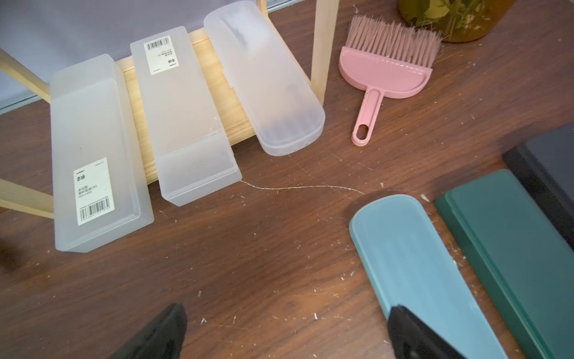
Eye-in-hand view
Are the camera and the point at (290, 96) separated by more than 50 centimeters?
no

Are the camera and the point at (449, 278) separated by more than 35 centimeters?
no

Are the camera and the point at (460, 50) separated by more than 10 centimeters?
yes

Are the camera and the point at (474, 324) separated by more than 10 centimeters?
yes

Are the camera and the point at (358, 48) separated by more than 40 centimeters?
no

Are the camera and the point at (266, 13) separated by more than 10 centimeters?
yes

